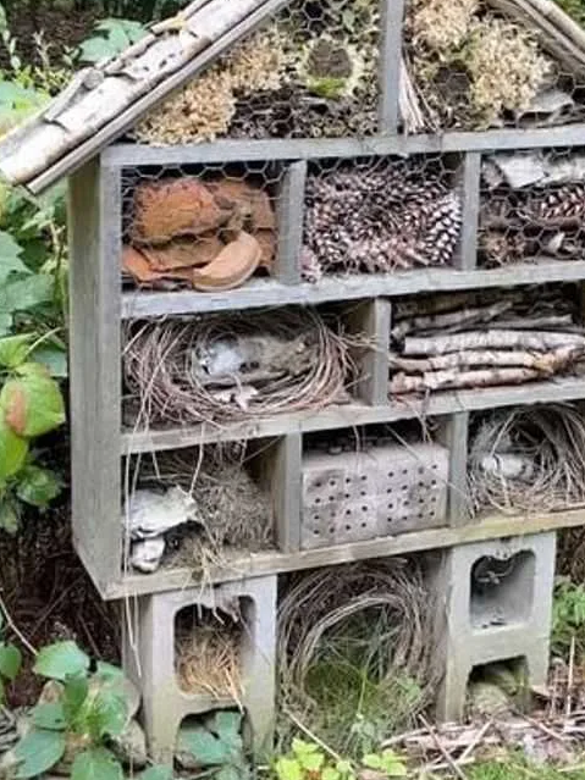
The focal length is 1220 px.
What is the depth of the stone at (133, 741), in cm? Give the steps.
Edge pixels: (122, 726), (145, 765)
True size ≈ 9.7 cm
Apparent size = √((145 − 122)² + (765 − 726)²) = 45 px
Depth = focal length × true size / apparent size = 1220 × 9.7 / 45 = 263.0 cm
